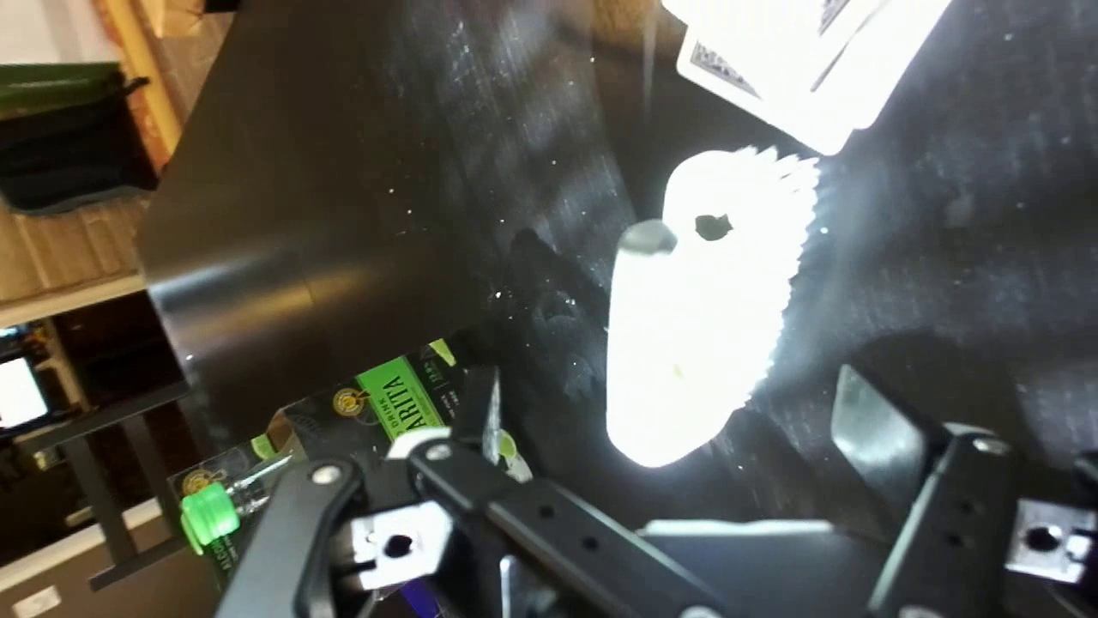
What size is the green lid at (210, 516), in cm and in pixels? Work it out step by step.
Actual span ≈ 2.9 cm
Edge pixels: (184, 530), (233, 504)
Span in the image = √((233 − 184)² + (530 − 504)²) = 55 px
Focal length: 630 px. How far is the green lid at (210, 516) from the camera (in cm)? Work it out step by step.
Distance from the camera = focal length × actual span ÷ span in the image = 630 × 2.9 ÷ 55 = 33.2 cm
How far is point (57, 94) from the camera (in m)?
2.178
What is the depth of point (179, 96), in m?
2.263
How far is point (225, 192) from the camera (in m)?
0.661
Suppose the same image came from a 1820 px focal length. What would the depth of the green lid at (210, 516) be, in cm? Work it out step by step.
Distance from the camera = focal length × actual span ÷ span in the image = 1820 × 2.9 ÷ 55 = 96.0 cm
